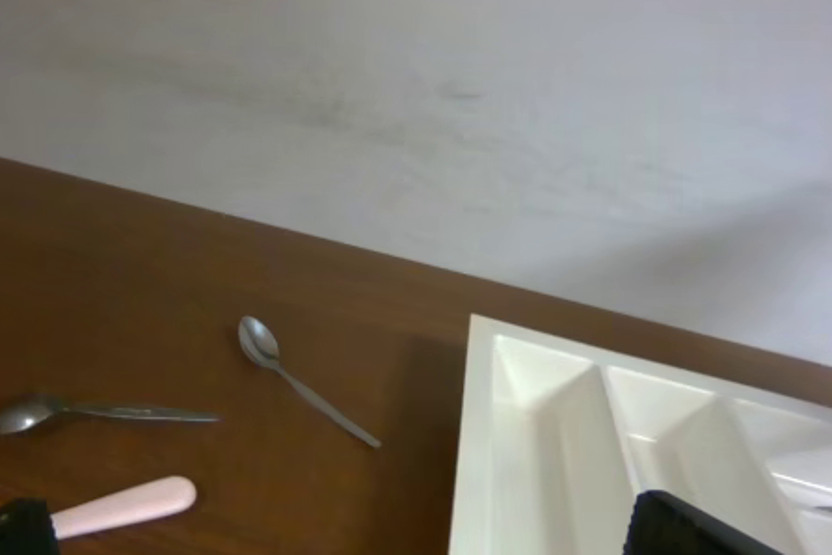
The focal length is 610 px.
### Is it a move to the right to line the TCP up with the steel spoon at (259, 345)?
No.

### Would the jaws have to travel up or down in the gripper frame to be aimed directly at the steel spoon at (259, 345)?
down

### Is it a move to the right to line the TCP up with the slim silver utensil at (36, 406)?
No.

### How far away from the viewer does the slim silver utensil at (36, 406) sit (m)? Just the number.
0.347

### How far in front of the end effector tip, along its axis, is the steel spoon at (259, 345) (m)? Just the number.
0.306

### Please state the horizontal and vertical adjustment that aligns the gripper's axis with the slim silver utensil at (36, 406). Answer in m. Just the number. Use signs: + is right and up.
[-0.179, -0.130]

